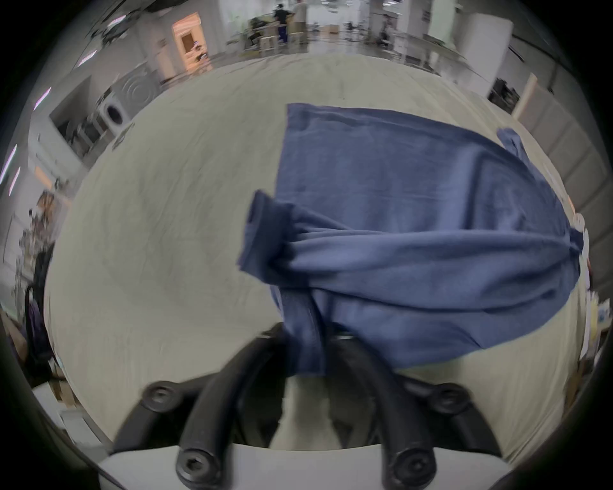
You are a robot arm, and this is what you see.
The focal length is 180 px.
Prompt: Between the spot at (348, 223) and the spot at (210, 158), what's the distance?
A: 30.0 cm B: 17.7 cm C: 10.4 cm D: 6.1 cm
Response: B

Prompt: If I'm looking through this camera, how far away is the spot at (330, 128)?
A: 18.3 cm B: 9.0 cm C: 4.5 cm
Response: A

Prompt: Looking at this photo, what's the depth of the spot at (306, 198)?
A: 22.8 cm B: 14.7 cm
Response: B

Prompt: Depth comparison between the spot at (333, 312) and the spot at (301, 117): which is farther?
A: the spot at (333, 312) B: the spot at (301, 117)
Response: B

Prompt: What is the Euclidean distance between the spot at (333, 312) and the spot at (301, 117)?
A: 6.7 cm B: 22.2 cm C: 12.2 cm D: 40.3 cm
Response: B

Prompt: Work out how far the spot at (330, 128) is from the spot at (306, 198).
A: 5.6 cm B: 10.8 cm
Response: B

